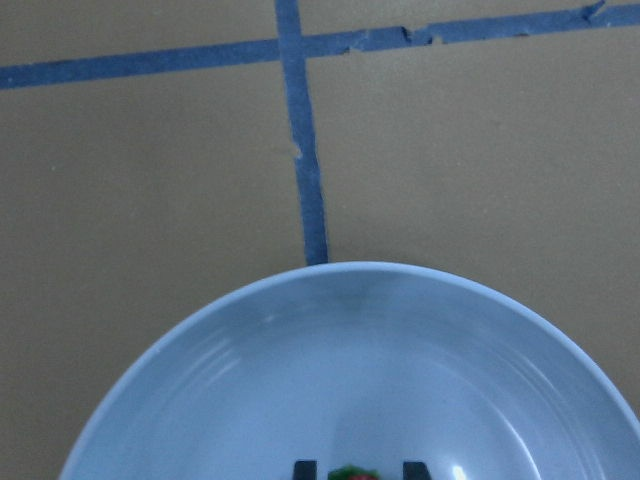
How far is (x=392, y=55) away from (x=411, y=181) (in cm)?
5.3

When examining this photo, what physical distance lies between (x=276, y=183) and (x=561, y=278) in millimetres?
116

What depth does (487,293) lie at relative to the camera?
152 mm

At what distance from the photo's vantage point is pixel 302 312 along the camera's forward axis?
0.528 feet

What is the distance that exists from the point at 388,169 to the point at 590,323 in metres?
0.097

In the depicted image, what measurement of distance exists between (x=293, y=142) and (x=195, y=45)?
0.056 meters

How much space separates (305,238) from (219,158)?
0.151 feet

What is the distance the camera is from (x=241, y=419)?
0.162 metres

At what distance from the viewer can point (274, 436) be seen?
16.3 centimetres

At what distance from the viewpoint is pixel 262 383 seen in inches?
6.44

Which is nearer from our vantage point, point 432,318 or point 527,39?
point 432,318

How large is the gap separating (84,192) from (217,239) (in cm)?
5.4

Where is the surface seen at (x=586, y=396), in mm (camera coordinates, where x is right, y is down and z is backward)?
(87, 52, -152)

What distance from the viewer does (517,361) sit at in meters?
0.161

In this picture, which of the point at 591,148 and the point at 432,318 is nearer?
the point at 432,318

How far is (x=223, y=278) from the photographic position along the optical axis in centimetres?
17.4

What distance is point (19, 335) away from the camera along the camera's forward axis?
168mm

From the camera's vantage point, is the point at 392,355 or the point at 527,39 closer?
the point at 392,355

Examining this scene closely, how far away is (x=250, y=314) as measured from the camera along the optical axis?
0.510 ft

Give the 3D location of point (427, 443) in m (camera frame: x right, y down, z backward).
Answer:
(0.038, 0.073, -0.164)

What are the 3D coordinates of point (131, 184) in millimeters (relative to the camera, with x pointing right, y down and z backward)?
(-73, -21, -177)
